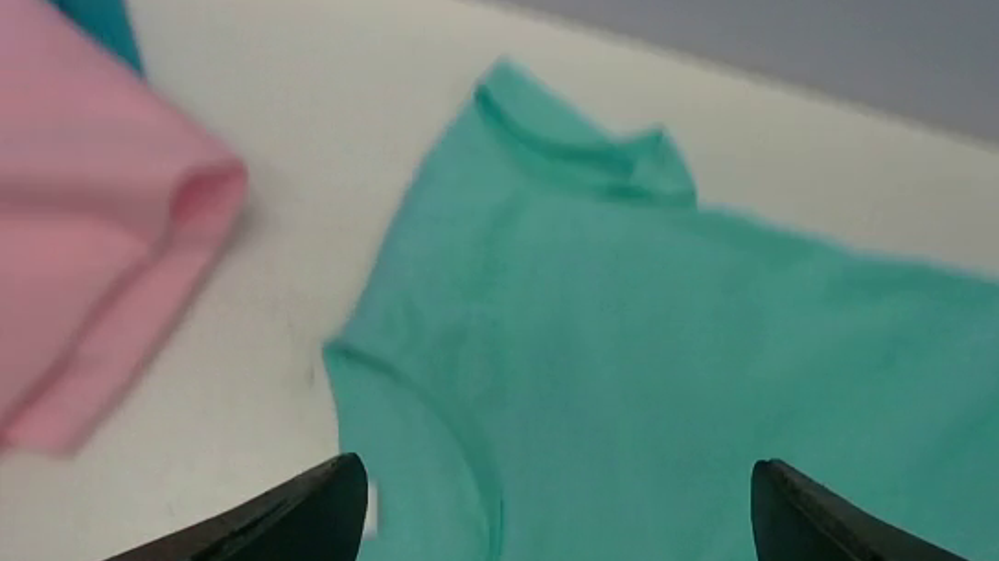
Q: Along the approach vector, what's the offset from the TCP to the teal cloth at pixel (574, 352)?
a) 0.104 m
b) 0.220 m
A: b)
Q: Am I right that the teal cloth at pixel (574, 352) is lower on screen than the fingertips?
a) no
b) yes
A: a)
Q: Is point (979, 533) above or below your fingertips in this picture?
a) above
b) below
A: b)
